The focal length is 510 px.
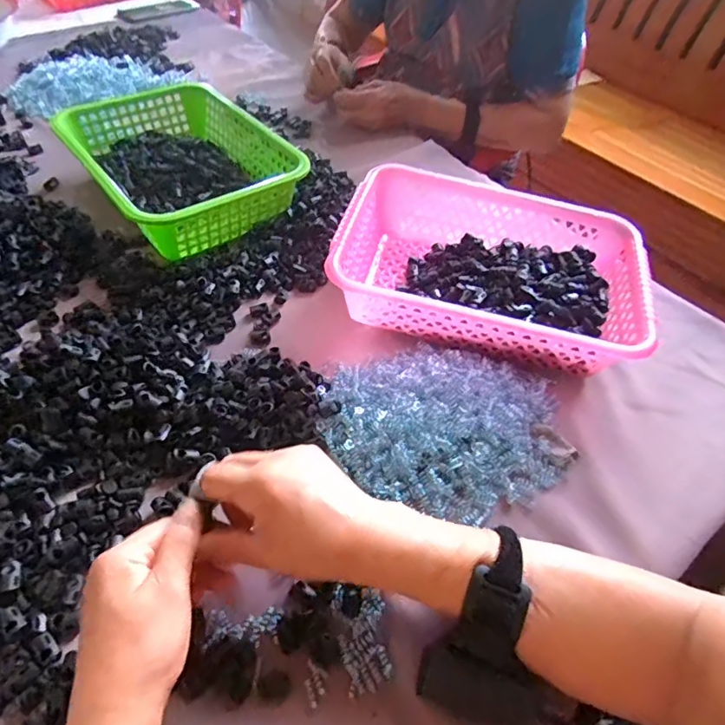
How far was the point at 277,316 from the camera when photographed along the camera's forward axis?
21.53 inches

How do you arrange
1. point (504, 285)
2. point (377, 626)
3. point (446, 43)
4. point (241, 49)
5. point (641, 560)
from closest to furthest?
point (377, 626)
point (641, 560)
point (504, 285)
point (446, 43)
point (241, 49)

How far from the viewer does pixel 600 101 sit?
1.79 meters

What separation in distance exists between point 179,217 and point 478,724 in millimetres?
520

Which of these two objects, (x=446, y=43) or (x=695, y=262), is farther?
(x=695, y=262)

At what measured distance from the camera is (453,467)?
0.43 m

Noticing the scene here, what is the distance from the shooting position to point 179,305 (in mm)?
530

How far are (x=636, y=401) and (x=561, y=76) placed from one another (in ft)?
2.11

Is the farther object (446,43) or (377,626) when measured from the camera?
(446,43)

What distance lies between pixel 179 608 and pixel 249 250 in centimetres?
41.5

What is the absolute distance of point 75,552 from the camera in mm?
365

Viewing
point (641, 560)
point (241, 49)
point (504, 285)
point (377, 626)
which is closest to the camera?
point (377, 626)

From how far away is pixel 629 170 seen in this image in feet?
4.35

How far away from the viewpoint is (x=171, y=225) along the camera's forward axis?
55.5cm

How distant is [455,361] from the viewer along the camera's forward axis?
1.626ft

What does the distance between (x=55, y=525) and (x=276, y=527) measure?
18.6cm

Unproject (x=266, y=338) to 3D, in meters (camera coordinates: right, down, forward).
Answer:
(-0.098, -0.024, 0.526)

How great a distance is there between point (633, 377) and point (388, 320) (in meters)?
0.26

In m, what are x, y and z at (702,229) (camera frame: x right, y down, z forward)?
(0.773, -0.303, 1.172)

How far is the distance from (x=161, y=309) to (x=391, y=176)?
0.957ft

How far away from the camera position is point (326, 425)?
17.55 inches

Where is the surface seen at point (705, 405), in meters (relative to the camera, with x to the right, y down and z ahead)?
(0.339, 0.042, 0.509)

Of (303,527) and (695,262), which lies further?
(695,262)
